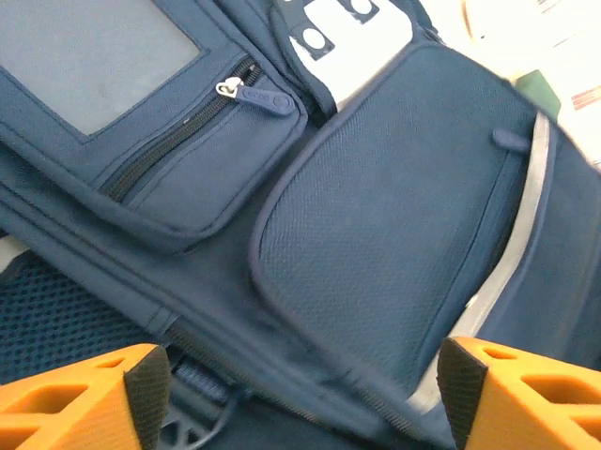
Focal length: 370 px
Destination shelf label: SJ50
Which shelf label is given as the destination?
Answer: The destination shelf label is SJ50.
Could you estimate how far the spot at pixel column 233, row 367 is from the camera (millimetres)? Reply in plain English.
Answer: Approximately 169 millimeters.
Which is nearer to the camera, would you say: the spot at pixel column 116, row 433 or the small zipped pocket at column 207, row 159? Reply in plain English.
Answer: The spot at pixel column 116, row 433 is in front.
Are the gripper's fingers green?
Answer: No, the gripper's fingers are orange.
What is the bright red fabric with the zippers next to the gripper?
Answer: The fabric with the zippers is navy blue, not bright red.
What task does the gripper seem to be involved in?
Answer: Handling a fabric bag
From this vantage point, how far off is the spot at pixel column 192, row 121 (millimetres)? Reply in plain English.
Answer: That's 182 millimeters.
